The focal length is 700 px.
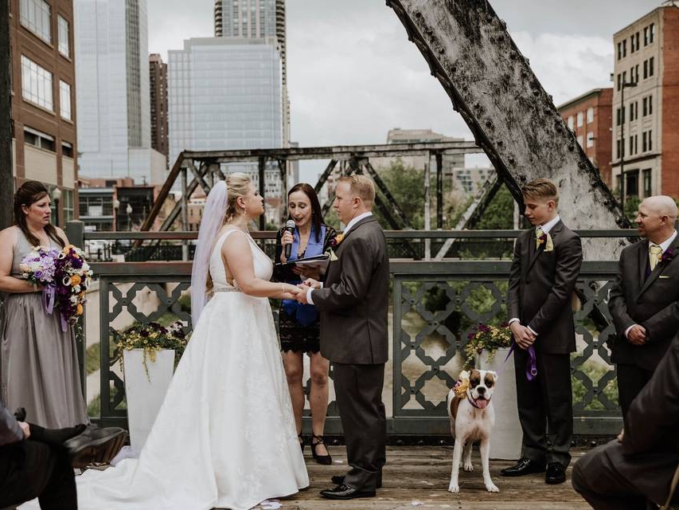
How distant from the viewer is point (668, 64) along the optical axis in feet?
198

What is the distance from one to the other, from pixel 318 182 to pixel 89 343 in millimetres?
27560

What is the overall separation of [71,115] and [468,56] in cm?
5368

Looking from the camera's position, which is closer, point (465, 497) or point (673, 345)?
point (673, 345)

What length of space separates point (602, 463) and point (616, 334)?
196cm

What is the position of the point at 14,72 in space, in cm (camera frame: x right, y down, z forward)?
(-1899, -1064, 4056)

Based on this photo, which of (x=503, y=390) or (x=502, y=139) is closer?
(x=502, y=139)

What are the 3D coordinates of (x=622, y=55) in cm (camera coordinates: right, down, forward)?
(2751, -1937, 6847)

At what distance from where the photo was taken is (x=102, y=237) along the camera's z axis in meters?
5.85

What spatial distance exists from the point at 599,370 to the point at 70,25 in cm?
4607

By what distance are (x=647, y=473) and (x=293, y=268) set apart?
2854 mm

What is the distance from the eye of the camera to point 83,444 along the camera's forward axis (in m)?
3.36

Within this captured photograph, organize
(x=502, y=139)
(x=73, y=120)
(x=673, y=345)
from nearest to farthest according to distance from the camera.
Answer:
(x=673, y=345), (x=502, y=139), (x=73, y=120)

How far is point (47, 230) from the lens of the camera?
549 cm

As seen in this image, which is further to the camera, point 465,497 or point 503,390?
point 503,390

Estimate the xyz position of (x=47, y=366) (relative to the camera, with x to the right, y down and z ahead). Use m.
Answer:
(-2.16, 0.82, 5.13)

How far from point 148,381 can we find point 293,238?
161cm

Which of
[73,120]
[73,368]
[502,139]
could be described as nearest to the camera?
[502,139]

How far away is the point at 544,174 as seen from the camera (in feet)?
14.2

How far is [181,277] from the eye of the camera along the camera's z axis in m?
5.78

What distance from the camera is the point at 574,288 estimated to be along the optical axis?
490 centimetres

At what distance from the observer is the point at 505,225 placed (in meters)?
31.9

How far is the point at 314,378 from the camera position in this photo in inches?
214
